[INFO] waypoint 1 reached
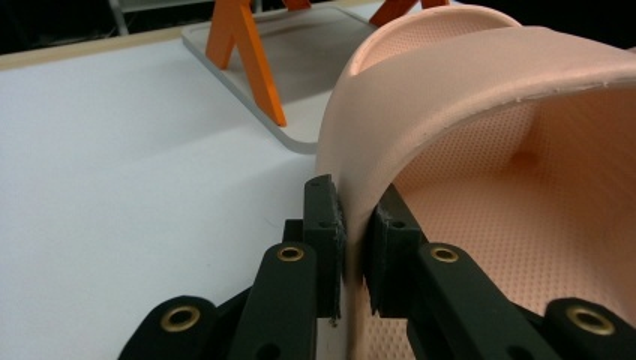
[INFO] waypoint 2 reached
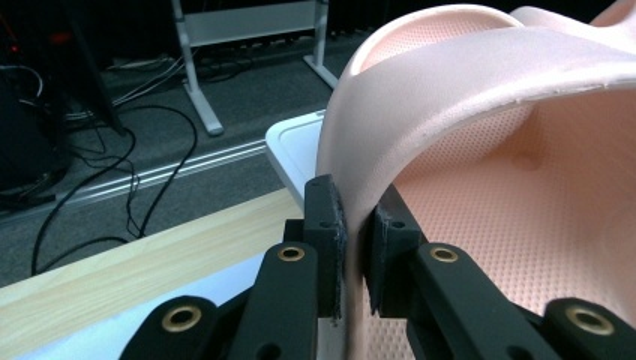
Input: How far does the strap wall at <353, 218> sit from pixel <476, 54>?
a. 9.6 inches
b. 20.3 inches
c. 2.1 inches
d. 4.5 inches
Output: c
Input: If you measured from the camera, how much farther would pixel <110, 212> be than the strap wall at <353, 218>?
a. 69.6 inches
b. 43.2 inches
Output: b
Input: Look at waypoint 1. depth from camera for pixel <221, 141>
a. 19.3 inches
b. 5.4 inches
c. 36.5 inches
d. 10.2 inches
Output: d
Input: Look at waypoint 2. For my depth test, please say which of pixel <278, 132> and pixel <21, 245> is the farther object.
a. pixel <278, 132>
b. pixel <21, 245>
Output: b
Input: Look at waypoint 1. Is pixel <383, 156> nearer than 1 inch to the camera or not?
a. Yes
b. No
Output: b
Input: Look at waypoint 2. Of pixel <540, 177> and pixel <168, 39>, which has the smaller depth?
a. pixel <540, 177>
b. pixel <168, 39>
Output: a
